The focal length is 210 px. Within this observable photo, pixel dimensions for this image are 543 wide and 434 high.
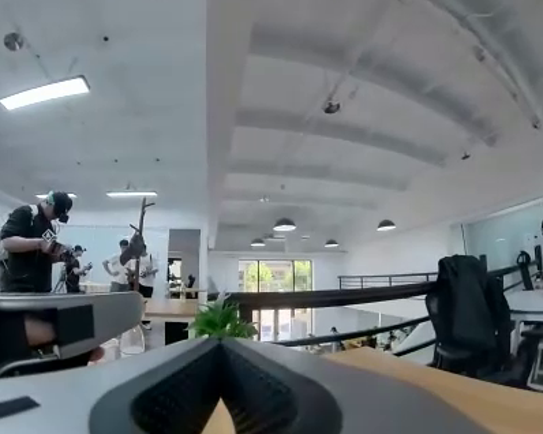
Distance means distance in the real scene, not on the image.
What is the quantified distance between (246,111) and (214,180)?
1588 millimetres

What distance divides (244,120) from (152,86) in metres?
1.48

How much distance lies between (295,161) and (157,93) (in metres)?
3.00

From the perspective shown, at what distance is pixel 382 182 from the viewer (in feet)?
17.74

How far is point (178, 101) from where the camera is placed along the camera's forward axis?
2.64m

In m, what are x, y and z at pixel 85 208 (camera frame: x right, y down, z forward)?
(-5.188, -0.393, 4.354)

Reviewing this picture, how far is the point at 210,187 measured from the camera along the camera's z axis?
229.4 centimetres

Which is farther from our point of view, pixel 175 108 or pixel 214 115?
pixel 175 108

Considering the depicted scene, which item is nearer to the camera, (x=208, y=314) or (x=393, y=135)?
(x=208, y=314)

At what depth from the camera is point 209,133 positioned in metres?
1.40

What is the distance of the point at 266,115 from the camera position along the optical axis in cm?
320.3

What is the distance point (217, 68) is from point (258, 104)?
224.9 cm

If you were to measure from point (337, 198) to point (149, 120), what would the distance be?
16.934ft

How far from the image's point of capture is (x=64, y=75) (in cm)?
157.2

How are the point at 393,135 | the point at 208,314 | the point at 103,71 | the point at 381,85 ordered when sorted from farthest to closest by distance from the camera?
the point at 393,135, the point at 381,85, the point at 103,71, the point at 208,314

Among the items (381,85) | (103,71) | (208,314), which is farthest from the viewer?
(381,85)

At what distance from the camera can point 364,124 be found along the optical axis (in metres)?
3.55

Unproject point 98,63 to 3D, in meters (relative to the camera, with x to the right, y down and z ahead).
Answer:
(-1.940, -1.992, 1.673)

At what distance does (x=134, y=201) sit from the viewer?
4848 millimetres

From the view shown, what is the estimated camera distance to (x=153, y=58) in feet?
6.22

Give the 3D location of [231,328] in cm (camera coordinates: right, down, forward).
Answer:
(-10.0, 30.4, 50.8)

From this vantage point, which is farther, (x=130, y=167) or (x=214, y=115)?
(x=130, y=167)

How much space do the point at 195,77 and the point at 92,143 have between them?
2.50 m
